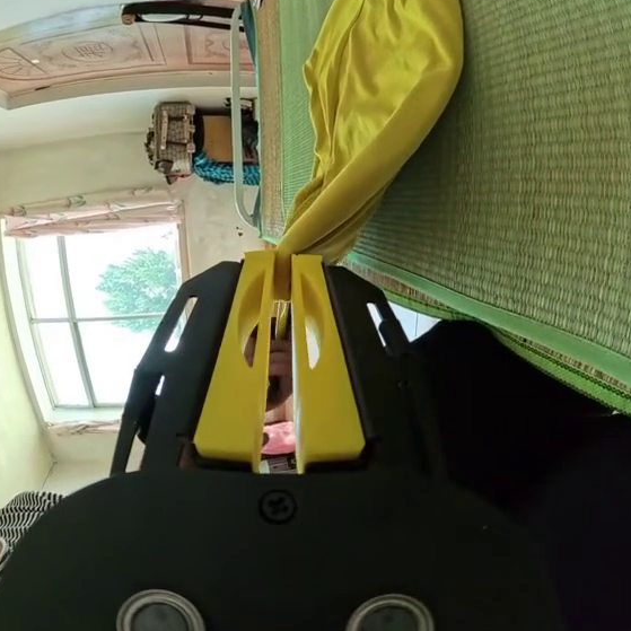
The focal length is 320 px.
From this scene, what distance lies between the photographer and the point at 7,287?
7.801ft

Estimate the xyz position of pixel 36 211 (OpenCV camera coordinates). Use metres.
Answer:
(-2.670, -0.900, 2.170)

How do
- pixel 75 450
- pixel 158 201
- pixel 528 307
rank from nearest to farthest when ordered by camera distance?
pixel 528 307 → pixel 158 201 → pixel 75 450

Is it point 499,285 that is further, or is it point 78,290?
point 78,290

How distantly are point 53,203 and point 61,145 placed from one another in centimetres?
57.8

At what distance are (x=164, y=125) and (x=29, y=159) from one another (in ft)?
5.647

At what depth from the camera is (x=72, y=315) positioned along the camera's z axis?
113.06 inches

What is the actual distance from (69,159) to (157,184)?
0.949m

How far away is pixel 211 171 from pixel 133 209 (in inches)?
36.06

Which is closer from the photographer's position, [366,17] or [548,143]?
[548,143]

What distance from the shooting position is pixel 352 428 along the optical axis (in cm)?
6.9

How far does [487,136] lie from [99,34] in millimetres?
1755

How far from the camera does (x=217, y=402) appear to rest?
0.070 metres

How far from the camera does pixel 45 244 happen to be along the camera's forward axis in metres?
2.503

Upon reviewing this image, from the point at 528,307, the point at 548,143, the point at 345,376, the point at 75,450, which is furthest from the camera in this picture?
the point at 75,450

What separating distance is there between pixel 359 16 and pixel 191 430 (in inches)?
15.63

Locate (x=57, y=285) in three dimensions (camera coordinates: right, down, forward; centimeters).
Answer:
(-278.4, -23.1, 270.2)

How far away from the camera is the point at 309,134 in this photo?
511mm

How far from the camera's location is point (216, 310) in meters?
0.088

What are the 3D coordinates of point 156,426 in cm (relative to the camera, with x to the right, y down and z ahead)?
(-3.4, 2.5, 6.2)

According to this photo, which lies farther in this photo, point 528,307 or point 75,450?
point 75,450

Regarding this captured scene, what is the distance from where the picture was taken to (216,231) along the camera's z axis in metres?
2.850

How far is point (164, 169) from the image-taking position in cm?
188.6
